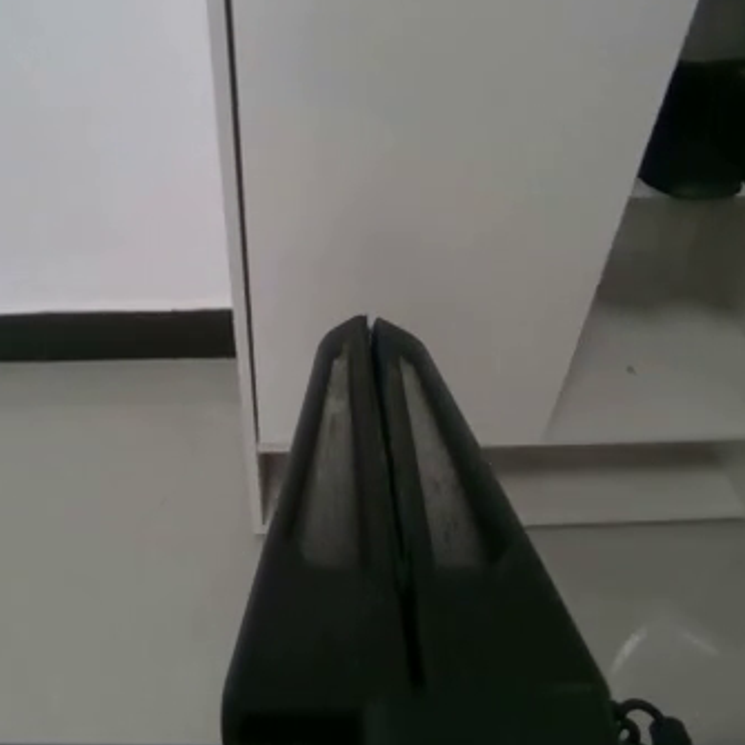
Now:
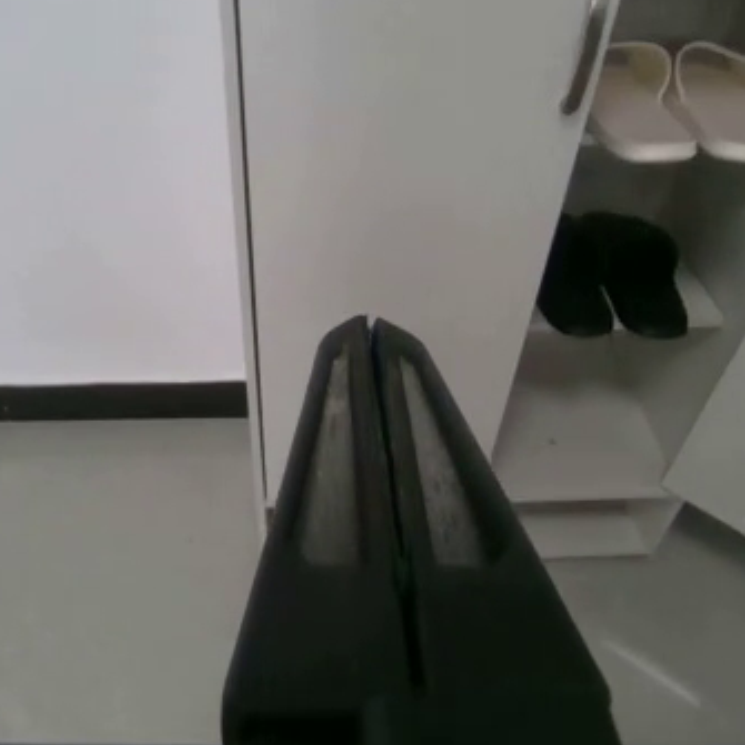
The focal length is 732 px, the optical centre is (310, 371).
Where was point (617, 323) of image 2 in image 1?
[744, 188]
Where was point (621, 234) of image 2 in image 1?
[732, 82]
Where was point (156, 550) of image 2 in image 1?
[118, 516]
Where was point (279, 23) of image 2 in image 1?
out of view
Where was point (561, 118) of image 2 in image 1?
out of view
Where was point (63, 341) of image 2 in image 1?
[2, 254]
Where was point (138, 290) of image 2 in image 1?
[94, 181]
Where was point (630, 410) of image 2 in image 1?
[727, 333]
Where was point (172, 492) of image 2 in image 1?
[140, 446]
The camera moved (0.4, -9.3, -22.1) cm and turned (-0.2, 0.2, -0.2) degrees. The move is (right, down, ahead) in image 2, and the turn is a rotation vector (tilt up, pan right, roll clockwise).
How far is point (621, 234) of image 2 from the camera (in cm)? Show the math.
In image 1: (732, 82)
Lens distortion: small
Corrected for the turn = (732, 82) rotated by (0.2, -0.2, 0.2) degrees = (730, 81)
Parallax in y = 81 − 234 = -153 px
Pixels from centre = 81 − 371 = -290 px
Depth = (focal length × move down − pixels from centre × move ahead) / parallax = (732 × (-9.3) − (-290) × (-22.1)) / (-153) = (-6807.6 − 6409) / (-153) = -13216.6 / (-153) = 86.4 cm
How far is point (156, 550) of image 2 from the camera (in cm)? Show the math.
In image 1: (118, 516)
Lens distortion: small
Corrected for the turn = (118, 516) rotated by (0.2, -0.2, 0.2) degrees = (115, 513)
Parallax in x = 115 − 156 = -41 px
Pixels from centre = 115 − 310 = -195 px
Depth = (focal length × move right − pixels from centre × move ahead) / parallax = (732 × 0.4 − (-195) × (-22.1)) / (-41) = (292.8 − 4309.5) / (-41) = -4016.7 / (-41) = 98.0 cm
